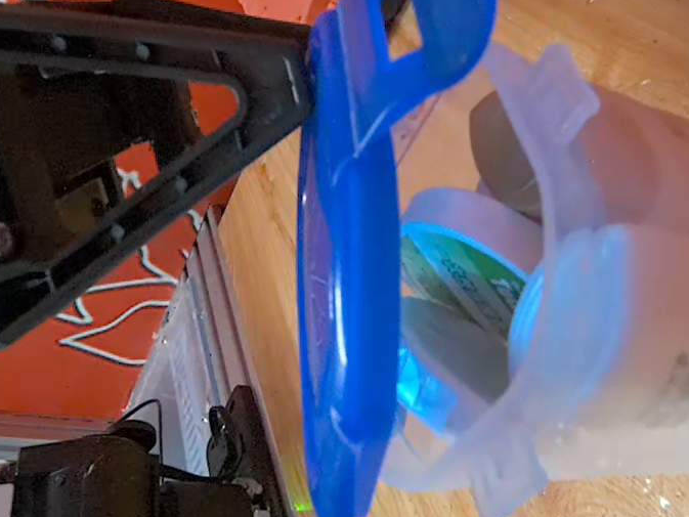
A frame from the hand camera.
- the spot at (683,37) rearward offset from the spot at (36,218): 10 centimeters.
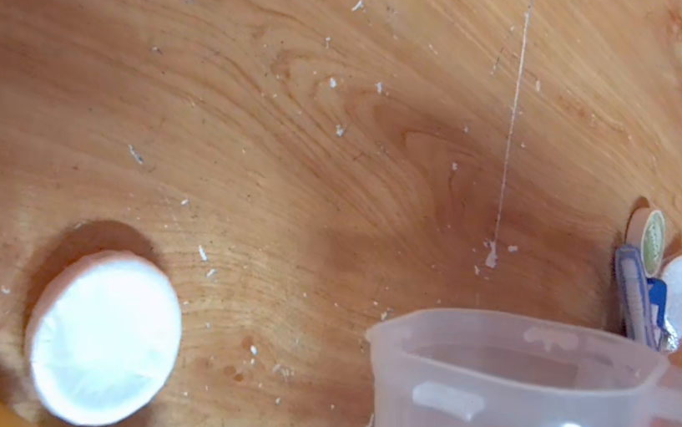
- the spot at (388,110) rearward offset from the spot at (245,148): 5 centimeters.
